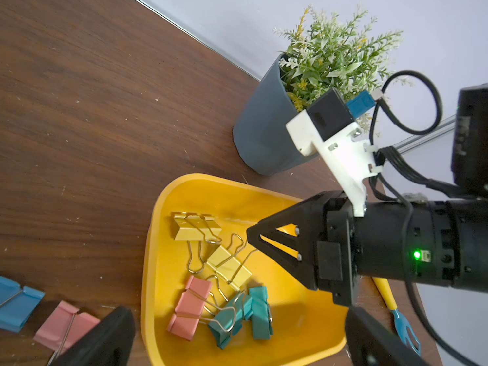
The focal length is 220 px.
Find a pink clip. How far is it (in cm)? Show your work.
Pixel: (182, 325)
Edge pixels: (178, 302), (202, 312)
Span in pixels = sqrt((202 - 178)**2 + (312 - 302)**2) = 26 px
Real span ~ 2.5 cm
Depth = focal length * real span / span in pixels = 220 * 2.5 / 26 = 21.2 cm
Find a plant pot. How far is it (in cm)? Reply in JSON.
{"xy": [265, 146], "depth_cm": 30.4}
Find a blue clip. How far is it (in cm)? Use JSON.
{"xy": [261, 310], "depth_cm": 25.4}
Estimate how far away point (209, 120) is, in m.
0.341
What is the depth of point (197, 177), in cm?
21.0
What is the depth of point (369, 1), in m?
0.379
